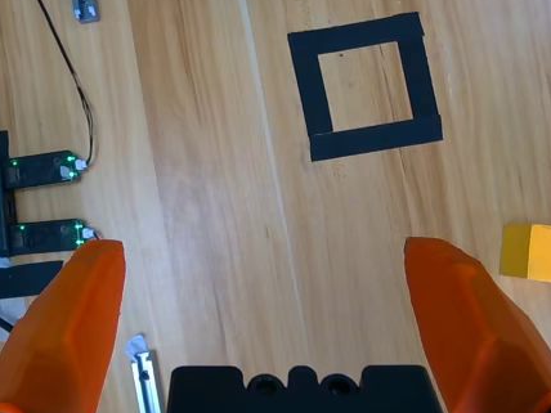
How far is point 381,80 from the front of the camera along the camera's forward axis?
39.7 cm

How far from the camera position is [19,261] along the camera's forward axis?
0.372 metres

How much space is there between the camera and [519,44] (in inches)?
15.91

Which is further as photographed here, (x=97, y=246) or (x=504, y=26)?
(x=504, y=26)

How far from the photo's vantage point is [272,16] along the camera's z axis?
397 millimetres

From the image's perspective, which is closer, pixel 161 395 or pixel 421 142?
pixel 161 395

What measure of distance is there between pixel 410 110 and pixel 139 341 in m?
0.271

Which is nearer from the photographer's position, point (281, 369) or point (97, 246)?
point (97, 246)

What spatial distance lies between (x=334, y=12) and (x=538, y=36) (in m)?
0.159

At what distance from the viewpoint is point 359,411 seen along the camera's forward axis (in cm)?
7.5

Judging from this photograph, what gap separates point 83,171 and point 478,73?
1.027 feet

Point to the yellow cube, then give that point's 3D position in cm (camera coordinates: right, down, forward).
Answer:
[545,254], at (18.3, 3.3, 35.1)

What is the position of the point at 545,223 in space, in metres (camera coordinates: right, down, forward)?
(0.204, 0.013, 0.393)

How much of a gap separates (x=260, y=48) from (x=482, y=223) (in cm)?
21.6

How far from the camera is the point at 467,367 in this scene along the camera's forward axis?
4.43 inches

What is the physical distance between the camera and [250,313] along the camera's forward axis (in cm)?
37.8

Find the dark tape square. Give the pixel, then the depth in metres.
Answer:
(364, 84), 0.396 metres

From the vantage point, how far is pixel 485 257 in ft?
1.278

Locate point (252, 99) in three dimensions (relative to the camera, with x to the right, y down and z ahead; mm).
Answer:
(-18, -82, 391)
